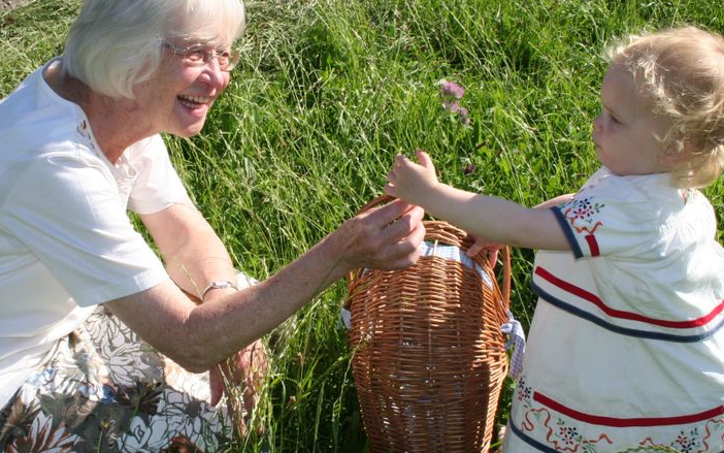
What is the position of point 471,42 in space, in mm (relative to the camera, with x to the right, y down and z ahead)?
(466, -782, 4234)

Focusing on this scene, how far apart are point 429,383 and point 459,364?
81mm

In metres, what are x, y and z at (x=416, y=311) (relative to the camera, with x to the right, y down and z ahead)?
(0.12, 0.19, 2.28)

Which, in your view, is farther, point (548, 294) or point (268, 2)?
point (268, 2)

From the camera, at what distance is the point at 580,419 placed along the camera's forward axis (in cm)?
222

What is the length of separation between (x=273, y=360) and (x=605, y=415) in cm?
83

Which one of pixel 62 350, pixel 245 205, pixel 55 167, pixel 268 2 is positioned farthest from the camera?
pixel 268 2

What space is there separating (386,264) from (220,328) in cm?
39

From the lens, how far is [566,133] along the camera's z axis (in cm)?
348

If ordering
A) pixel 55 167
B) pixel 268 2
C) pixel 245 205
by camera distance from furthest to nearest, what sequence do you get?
pixel 268 2 → pixel 245 205 → pixel 55 167

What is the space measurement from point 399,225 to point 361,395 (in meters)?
0.53

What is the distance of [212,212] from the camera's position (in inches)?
128

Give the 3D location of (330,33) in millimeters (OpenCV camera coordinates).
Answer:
(-133, -815, 4163)

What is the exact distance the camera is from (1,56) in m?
4.56

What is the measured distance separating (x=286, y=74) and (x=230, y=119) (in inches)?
13.3

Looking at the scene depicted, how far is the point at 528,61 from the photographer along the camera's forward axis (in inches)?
163

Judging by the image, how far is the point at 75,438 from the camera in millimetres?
2277

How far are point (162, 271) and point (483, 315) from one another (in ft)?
2.47

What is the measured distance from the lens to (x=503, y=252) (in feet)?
8.45

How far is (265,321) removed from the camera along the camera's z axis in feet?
7.04

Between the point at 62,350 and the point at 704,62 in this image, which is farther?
the point at 62,350

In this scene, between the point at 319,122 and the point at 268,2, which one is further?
the point at 268,2

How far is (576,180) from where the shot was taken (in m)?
3.18
